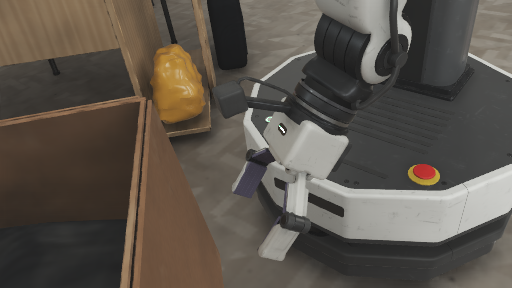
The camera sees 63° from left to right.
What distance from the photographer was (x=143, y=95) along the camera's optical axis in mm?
1183

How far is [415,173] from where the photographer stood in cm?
65.9

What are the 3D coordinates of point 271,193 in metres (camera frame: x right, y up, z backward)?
(0.029, -0.094, -0.800)

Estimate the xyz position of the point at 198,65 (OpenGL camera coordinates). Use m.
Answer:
(-0.208, 0.283, -1.521)

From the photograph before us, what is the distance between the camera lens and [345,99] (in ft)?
1.228

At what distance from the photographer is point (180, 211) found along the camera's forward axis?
1.150 ft

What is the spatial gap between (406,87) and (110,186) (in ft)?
2.144

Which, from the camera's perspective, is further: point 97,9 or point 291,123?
point 97,9

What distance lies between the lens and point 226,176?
110.0cm

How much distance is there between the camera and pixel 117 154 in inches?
15.30

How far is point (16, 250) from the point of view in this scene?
0.326 meters

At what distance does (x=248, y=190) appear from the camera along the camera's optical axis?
494 mm

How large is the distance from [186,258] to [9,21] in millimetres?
949

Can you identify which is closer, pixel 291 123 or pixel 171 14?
pixel 291 123

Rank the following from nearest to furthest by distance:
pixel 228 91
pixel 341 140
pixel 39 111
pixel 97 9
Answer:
1. pixel 228 91
2. pixel 341 140
3. pixel 97 9
4. pixel 39 111

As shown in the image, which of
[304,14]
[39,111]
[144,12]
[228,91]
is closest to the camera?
[228,91]

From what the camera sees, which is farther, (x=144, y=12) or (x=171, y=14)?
(x=171, y=14)

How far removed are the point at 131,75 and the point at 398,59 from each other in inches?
35.55

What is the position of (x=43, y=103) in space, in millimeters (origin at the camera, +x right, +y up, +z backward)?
(-767, 146, -1522)

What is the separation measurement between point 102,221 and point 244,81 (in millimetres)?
1173

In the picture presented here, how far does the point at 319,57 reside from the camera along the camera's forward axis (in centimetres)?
40.3

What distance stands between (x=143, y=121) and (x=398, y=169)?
0.478 meters

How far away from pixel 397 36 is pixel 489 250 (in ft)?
2.040
